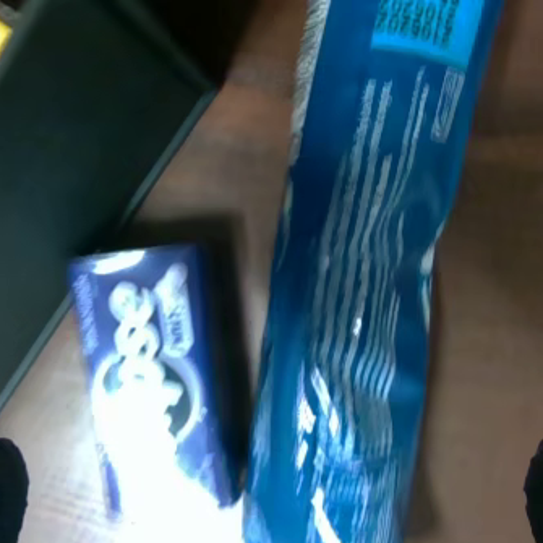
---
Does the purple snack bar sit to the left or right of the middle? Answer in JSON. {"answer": "left"}
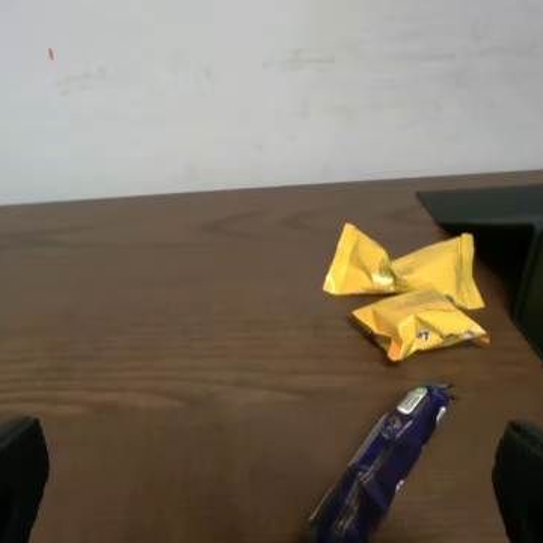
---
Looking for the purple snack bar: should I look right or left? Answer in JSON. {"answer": "right"}
